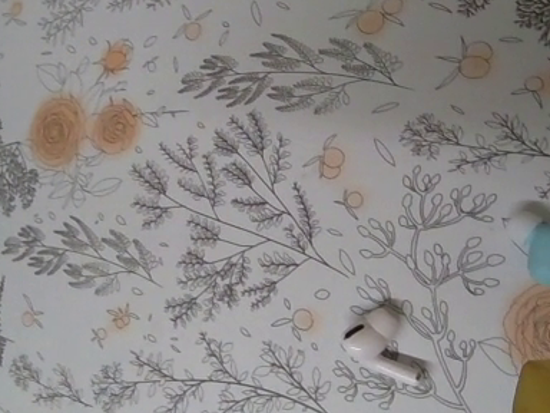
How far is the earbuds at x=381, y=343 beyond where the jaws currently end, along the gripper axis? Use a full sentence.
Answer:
Moving straight along its axis, the tool tip reaches the level of the earbuds at x=381, y=343 after 96 mm.
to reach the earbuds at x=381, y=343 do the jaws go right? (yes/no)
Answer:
Yes.
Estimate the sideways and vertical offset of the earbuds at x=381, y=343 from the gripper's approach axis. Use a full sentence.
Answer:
Aligning the claw with the earbuds at x=381, y=343 in the end effector's frame takes 52 mm to the right and 75 mm down.
